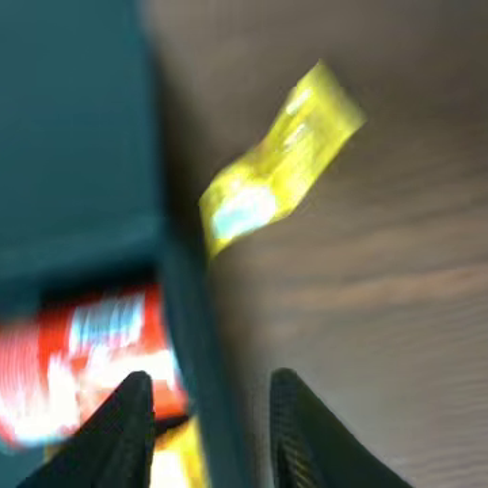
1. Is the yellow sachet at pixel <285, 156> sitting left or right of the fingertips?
Right.
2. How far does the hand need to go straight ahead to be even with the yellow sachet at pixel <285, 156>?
171 millimetres.
